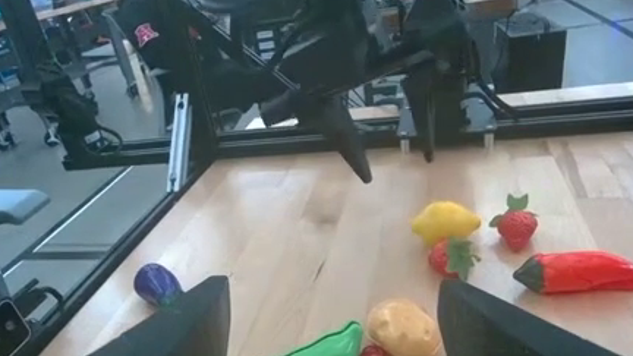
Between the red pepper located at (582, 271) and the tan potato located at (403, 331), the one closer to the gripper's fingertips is the tan potato.
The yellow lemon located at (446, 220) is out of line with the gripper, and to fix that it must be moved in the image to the left.
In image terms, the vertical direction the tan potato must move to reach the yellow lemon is up.
